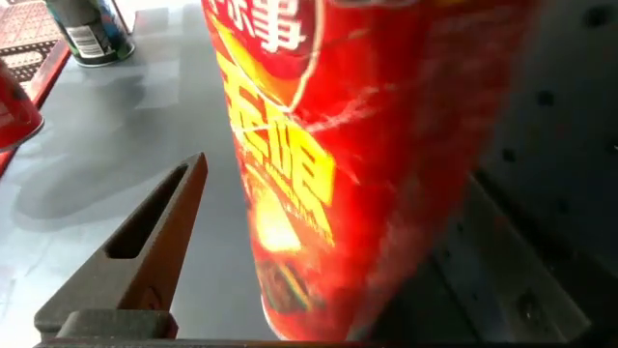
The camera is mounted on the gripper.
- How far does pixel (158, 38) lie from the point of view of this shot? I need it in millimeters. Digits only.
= 420
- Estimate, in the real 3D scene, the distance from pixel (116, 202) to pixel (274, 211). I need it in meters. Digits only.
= 0.201
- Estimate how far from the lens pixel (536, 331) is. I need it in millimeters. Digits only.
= 76
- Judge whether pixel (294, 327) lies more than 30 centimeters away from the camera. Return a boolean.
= False
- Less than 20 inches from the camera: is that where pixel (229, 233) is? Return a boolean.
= True
